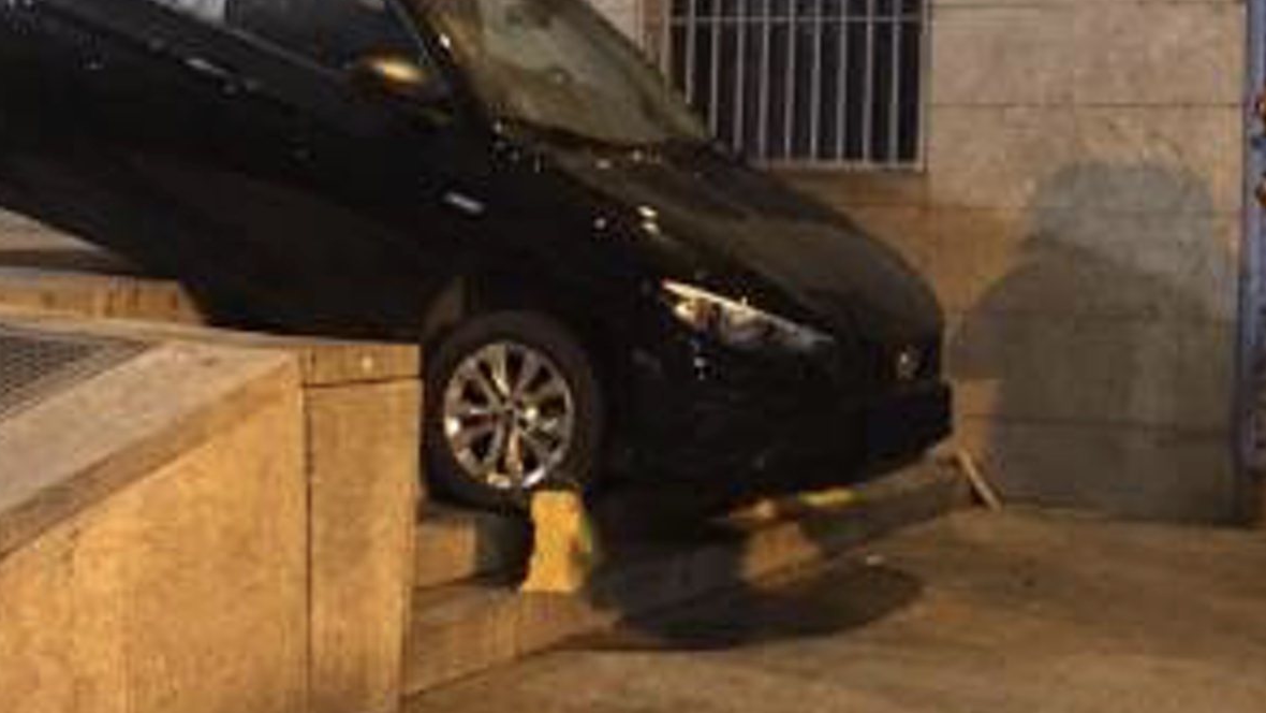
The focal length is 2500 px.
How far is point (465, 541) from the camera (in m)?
7.574
